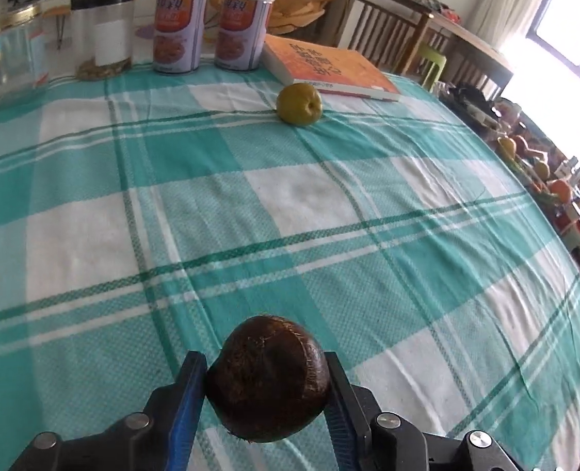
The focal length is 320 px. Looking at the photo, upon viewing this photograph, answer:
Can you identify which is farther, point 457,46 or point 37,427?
point 457,46

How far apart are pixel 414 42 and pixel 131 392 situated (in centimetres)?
202.5

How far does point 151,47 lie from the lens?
1.133ft

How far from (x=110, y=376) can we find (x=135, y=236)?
9.3cm

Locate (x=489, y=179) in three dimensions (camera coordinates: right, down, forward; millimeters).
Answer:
(311, -96, 421)

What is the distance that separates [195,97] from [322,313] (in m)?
0.271

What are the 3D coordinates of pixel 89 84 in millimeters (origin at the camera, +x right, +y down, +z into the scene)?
(-236, -195, 302)

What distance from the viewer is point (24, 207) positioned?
0.179 metres

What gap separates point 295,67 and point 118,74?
0.761ft

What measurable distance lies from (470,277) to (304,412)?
0.238m

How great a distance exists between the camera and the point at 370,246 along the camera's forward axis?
0.809 feet

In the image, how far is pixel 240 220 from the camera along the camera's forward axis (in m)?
0.224

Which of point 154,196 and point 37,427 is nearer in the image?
point 37,427

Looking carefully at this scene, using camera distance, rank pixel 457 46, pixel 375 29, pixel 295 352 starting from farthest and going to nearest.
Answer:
1. pixel 457 46
2. pixel 375 29
3. pixel 295 352

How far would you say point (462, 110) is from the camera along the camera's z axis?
0.700 metres

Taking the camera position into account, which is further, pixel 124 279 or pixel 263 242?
pixel 263 242

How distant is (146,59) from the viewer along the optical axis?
0.363 m

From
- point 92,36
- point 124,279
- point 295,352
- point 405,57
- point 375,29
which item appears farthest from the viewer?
point 375,29

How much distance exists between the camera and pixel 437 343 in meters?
0.207

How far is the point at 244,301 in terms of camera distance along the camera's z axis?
0.610ft

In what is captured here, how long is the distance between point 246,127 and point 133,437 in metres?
0.292

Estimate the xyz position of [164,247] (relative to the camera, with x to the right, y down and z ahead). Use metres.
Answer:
(-0.080, 0.007, 0.192)

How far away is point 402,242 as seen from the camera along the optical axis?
262 millimetres
